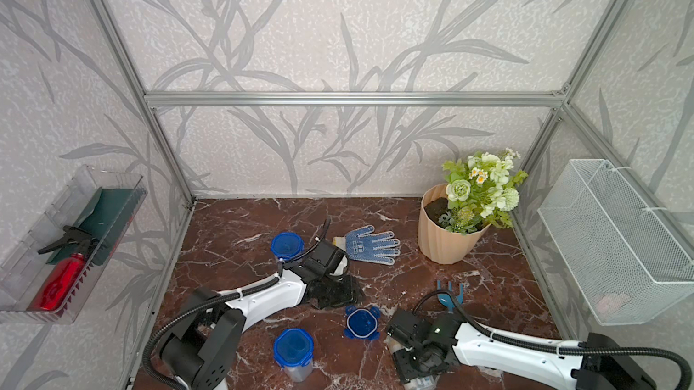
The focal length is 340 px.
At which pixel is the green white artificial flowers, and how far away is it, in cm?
(482, 189), 87.3 cm
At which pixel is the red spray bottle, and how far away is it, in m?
(58, 283), 0.597 m
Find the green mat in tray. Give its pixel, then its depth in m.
(110, 210), 0.775 m
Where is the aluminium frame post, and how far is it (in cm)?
(133, 73), 88.7 cm
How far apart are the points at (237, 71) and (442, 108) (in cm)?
60.0
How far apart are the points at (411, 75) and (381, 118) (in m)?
0.150
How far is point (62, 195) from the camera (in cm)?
69.3
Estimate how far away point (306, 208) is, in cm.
120.5
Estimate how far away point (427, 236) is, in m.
0.974
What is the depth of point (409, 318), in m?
0.673
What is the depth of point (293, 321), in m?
0.933
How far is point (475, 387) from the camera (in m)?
0.822
